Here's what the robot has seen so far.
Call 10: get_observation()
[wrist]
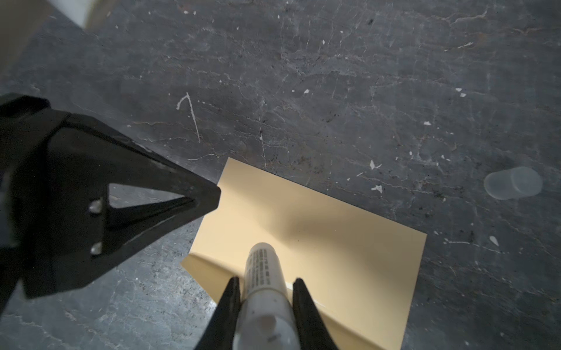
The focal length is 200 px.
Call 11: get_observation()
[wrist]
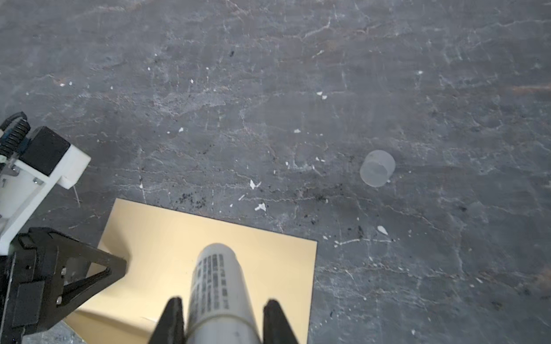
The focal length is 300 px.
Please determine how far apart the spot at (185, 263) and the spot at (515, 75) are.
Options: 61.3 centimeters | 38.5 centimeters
38.5 centimeters
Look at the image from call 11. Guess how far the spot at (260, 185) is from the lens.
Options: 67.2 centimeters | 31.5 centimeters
31.5 centimeters
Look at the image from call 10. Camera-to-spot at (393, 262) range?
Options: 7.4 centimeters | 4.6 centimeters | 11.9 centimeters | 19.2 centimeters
19.2 centimeters
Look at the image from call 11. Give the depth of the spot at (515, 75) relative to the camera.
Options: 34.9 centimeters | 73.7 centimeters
34.9 centimeters
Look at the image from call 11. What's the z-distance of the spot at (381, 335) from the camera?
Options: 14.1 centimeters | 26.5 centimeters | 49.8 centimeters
26.5 centimeters
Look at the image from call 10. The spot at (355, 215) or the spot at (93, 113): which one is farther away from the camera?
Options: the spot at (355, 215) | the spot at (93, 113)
the spot at (93, 113)
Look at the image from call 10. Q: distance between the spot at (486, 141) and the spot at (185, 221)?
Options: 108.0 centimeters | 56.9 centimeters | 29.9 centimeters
29.9 centimeters
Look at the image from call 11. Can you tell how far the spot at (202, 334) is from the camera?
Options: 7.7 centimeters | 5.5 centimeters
7.7 centimeters
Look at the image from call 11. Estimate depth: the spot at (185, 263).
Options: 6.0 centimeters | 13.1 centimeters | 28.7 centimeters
28.7 centimeters
